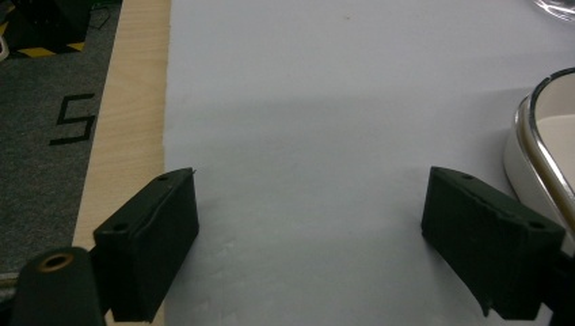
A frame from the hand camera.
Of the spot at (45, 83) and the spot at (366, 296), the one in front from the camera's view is the spot at (366, 296).
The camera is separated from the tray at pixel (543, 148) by 9 cm.
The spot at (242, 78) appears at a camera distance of 14 cm.
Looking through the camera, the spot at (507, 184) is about 10 cm away.
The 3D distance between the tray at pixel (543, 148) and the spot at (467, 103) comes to 5 cm.
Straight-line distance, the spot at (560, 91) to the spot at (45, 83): 131 cm.
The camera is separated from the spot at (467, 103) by 13 cm.
